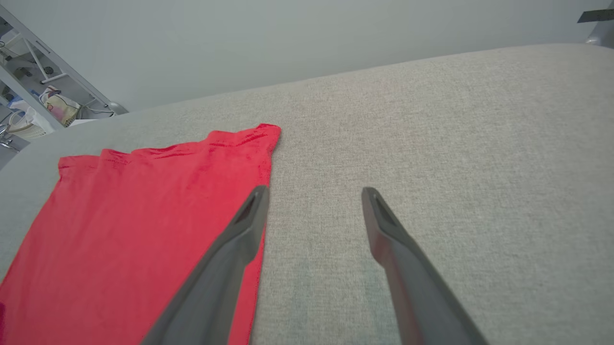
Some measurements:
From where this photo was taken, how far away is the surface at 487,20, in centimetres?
40.4 centimetres
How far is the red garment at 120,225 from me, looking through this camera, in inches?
9.8 inches
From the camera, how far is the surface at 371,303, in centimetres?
16.0 centimetres
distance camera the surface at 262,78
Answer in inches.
22.4 inches
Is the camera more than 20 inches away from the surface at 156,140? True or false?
false
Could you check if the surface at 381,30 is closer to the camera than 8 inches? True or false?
false
